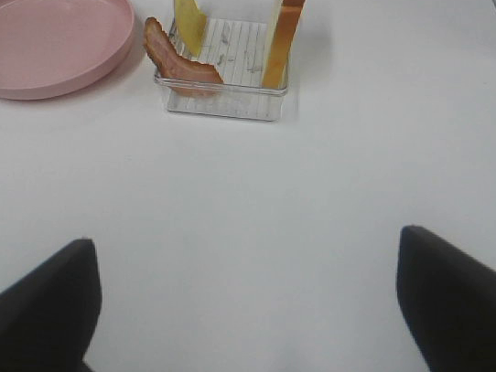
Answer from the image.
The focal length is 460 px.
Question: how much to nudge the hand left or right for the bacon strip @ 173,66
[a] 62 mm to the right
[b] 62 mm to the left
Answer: b

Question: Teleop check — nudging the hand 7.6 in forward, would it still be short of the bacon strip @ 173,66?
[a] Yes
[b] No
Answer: a

